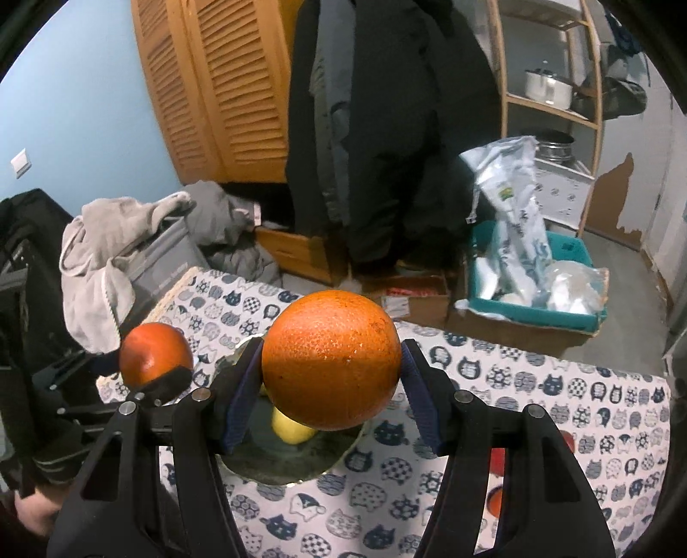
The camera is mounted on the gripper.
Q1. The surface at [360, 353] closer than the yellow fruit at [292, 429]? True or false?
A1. True

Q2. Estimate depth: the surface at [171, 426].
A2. ~6.1 cm

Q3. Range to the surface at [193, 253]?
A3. ~62.9 cm

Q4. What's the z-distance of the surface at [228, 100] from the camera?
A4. ~64.6 cm

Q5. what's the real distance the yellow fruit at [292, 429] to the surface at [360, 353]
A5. ~25.7 cm

